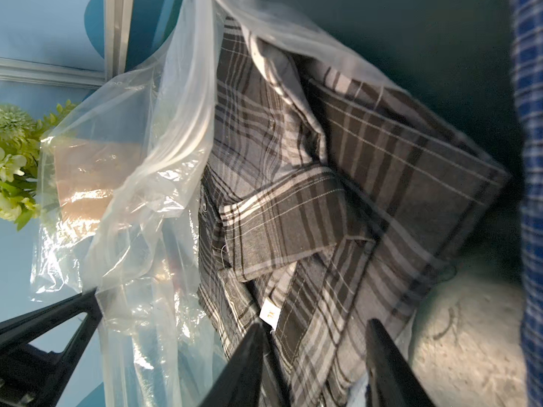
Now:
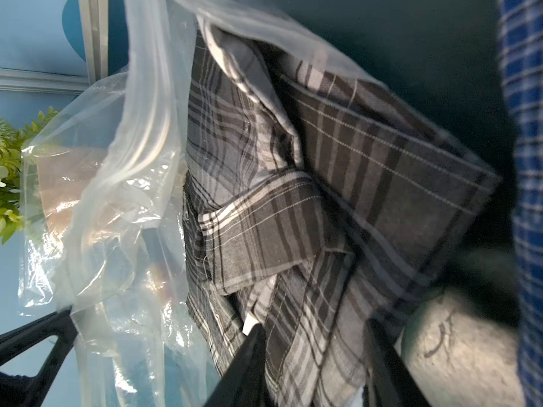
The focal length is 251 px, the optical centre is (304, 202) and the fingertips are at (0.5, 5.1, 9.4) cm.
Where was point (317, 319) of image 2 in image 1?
[336, 301]
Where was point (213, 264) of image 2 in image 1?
[233, 252]
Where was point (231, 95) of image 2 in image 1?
[259, 96]
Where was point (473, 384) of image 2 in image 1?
[478, 363]
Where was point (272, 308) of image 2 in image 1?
[290, 294]
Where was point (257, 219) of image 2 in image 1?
[280, 210]
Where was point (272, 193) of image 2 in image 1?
[297, 186]
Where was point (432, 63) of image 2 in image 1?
[453, 73]
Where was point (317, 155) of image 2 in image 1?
[341, 152]
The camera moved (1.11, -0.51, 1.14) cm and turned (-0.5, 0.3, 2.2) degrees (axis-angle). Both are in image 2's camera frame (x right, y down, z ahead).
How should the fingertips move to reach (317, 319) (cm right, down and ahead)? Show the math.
In image 1: (336, 301)
Lens distortion: small
Corrected for the turn = (336, 301) rotated by (0.5, -0.3, -2.2) degrees = (338, 297)
Shift in y = 297 - 319 = -22 px
Pixels from centre = 297 - 202 = 95 px
Depth = (focal length × move down - pixels from centre × move ahead) / shift = (251 × (-0.51) - 95 × 1.14) / (-22) = (-128.01 - 108.3) / (-22) = -236.31 / (-22) = 10.7 cm
Right of the camera ≈ 0.6 cm
Down from the camera ≈ 4.6 cm
From the fingertips = (right, down, depth) - fingertips = (0.6, 4.6, 10.7) - (0.5, 5.1, 9.4) = (0.1, -0.5, 1.3) cm
Would the fingertips close on that exact spot? maybe
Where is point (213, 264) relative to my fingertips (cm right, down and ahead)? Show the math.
In image 1: (233, 252)
Lens distortion: small
Corrected for the turn = (233, 252) rotated by (0.5, -0.3, -2.2) degrees = (234, 253)
Shift in x = 234 - 213 = 21 px
Pixels from centre = 234 - 304 = -70 px
Depth = (focal length × move right - pixels from centre × move ahead) / shift = (251 × 1.11 - (-70) × 1.14) / 21 = (278.61 - (-79.8)) / 21 = 358.41 / 21 = 17.1 cm
Right of the camera ≈ -6.2 cm
Down from the camera ≈ 3.9 cm
From the fingertips = (right, down, depth) - fingertips = (-6.2, 3.9, 17.1) - (0.5, 5.1, 9.4) = (-6.7, -1.2, 7.7) cm
Would the fingertips close on that exact spot? no
